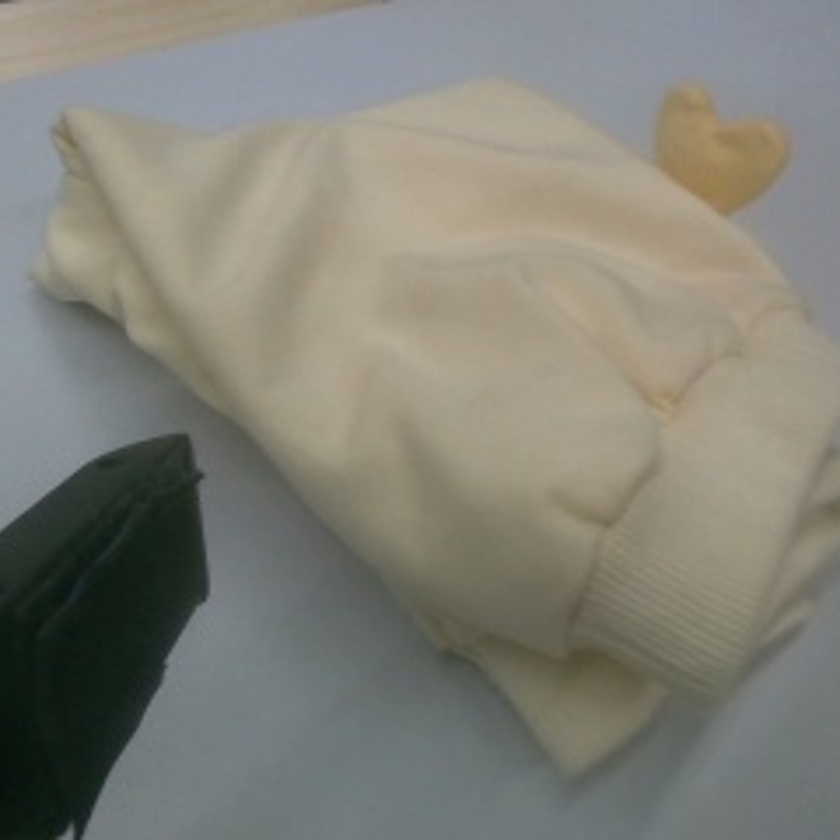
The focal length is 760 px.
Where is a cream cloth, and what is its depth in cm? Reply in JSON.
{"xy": [519, 365], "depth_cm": 15.3}
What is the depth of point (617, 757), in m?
0.16
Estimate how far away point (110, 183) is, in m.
0.18
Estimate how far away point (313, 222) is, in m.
0.20
